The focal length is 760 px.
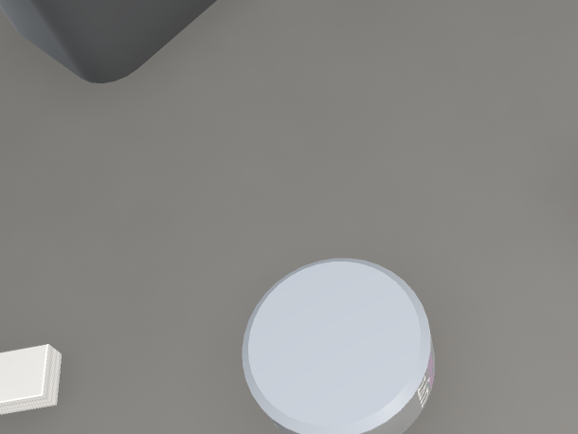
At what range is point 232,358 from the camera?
37.7cm

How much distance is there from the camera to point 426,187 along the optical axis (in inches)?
15.91

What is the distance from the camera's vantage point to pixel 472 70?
1.442 ft

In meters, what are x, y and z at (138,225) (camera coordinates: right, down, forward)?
(-0.086, 0.005, 0.436)

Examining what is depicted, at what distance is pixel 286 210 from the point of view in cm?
41.7

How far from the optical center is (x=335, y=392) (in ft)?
1.05

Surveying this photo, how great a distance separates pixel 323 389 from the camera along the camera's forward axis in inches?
12.64

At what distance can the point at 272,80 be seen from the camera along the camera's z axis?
0.47 metres

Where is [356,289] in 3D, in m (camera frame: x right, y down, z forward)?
(0.031, 0.033, 0.342)

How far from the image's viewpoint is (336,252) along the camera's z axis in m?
0.40

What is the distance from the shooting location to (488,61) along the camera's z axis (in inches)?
17.35
